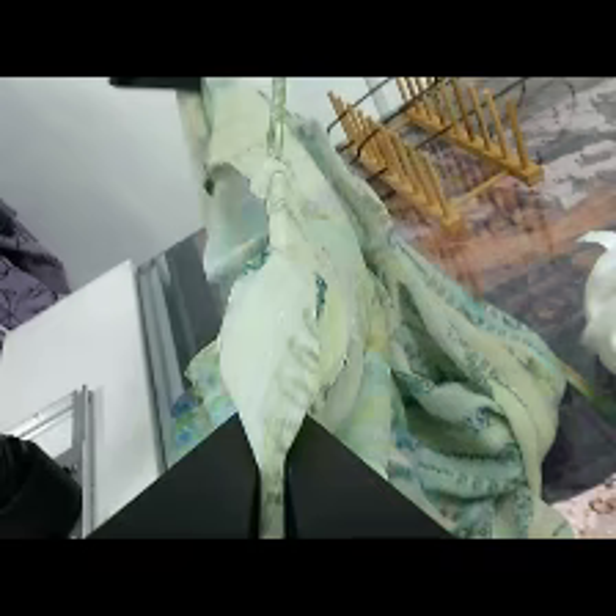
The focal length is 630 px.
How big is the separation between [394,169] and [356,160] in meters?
0.121

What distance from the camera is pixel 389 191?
86.3 cm

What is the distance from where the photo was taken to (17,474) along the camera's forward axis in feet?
1.971

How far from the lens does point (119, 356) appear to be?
908 mm

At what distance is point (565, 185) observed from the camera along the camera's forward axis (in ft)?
2.269

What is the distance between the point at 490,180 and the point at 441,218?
0.261ft

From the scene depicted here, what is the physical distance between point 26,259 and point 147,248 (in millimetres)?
228

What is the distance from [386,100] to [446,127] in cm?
20.8

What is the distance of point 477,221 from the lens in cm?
72.3

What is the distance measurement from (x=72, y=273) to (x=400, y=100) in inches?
27.59

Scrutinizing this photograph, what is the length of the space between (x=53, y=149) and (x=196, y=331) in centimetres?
50.0

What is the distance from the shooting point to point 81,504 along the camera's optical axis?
68.0cm

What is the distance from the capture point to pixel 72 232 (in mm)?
1217

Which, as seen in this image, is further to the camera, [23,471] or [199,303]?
[199,303]

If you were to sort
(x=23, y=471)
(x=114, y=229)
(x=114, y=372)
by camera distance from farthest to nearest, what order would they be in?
(x=114, y=229) > (x=114, y=372) > (x=23, y=471)

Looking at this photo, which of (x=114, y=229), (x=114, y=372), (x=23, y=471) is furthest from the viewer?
(x=114, y=229)

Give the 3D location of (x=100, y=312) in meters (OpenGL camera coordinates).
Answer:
(-0.277, 0.046, -1.048)

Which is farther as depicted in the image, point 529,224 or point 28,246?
point 28,246

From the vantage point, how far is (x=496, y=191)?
2.449ft

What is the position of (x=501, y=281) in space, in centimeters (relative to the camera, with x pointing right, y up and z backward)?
(23.5, 5.8, -63.5)

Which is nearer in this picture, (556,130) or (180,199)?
(556,130)

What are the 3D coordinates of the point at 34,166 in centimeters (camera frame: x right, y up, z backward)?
(-41.9, 31.2, -113.8)

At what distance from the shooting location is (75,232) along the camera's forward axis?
121.8 centimetres
